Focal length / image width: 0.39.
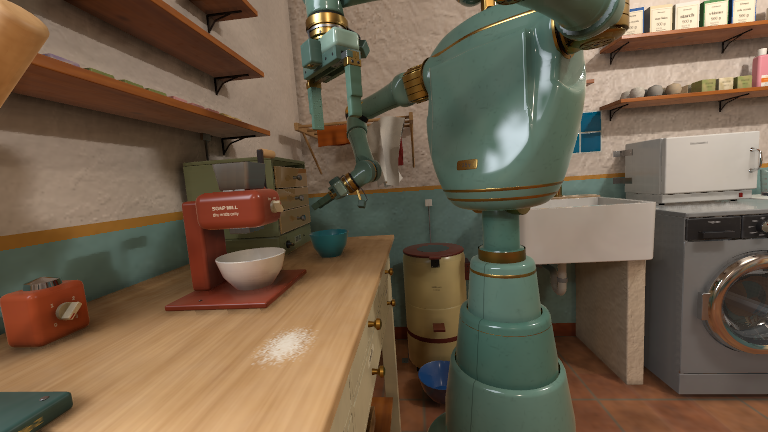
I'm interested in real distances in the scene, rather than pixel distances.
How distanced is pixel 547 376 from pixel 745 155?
1662mm

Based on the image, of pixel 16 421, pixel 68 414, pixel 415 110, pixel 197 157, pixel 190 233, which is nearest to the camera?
pixel 16 421

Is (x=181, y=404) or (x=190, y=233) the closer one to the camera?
(x=181, y=404)

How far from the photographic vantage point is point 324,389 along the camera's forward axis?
1.104 ft

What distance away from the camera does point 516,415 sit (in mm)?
781

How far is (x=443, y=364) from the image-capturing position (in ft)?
5.519

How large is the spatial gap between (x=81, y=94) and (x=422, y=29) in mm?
1787

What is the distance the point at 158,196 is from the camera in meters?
0.897

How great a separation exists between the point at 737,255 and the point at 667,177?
1.417ft

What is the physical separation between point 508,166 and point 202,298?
69.5cm

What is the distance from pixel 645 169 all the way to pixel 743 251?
1.792 ft

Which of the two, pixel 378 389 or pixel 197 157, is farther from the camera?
pixel 378 389

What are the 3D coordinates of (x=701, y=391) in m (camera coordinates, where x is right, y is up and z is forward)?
(1.437, -0.794, 1.444)

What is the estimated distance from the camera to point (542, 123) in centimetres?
68.0

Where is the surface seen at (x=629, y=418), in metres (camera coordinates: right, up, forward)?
(1.045, -0.862, 1.358)

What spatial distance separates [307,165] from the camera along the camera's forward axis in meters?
2.091

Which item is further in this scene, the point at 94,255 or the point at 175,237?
the point at 175,237

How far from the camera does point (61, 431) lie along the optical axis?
0.301 m

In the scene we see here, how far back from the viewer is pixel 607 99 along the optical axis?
1879 millimetres

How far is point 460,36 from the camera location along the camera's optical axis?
81.9cm

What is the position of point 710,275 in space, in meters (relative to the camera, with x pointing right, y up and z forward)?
(1.422, -0.259, 1.390)

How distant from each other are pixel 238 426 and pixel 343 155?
1.868m

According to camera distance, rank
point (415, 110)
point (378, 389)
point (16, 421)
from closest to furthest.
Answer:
point (16, 421), point (378, 389), point (415, 110)
